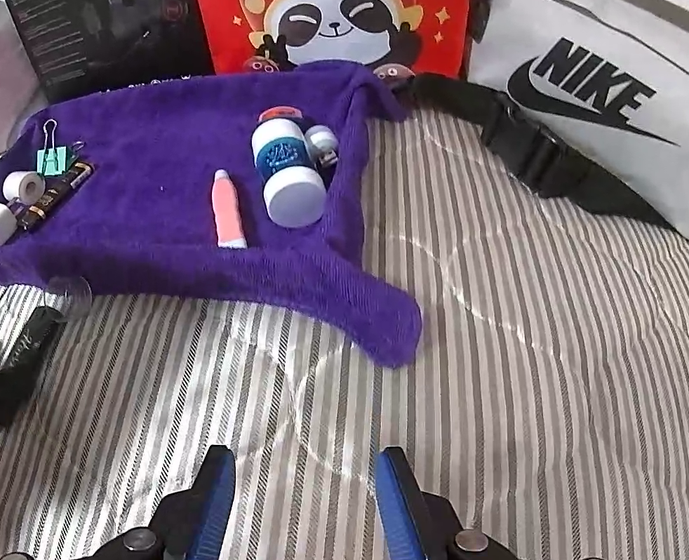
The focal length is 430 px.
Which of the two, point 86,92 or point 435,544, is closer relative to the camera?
point 435,544

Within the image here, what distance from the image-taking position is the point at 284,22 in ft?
1.057

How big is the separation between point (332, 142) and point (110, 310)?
7.06 inches

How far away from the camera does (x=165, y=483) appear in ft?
0.552

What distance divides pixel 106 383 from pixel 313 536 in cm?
13.6

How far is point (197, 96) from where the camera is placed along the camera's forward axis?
345mm

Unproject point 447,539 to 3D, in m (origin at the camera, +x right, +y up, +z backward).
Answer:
(0.022, -0.052, -0.075)

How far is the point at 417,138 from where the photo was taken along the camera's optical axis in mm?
330

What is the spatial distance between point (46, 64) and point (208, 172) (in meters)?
0.281

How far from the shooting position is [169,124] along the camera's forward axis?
349mm

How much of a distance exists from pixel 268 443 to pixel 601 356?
184mm

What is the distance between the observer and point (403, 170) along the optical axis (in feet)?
0.991

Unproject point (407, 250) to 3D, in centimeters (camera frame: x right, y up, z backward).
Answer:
(3.7, 1.8, -25.3)

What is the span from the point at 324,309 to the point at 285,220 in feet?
0.224

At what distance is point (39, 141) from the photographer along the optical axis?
0.337m

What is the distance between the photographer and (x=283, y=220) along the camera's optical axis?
25.1 centimetres

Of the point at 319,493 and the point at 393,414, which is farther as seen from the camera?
the point at 393,414

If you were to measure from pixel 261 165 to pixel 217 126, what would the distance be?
11.7cm

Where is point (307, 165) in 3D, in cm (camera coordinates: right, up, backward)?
(-2.0, 6.7, -24.6)

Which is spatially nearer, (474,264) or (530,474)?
(530,474)

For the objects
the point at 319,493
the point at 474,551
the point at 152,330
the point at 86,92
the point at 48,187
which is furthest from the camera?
the point at 86,92

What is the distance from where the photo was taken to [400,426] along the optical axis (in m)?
0.186

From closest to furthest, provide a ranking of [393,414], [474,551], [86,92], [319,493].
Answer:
1. [474,551]
2. [319,493]
3. [393,414]
4. [86,92]
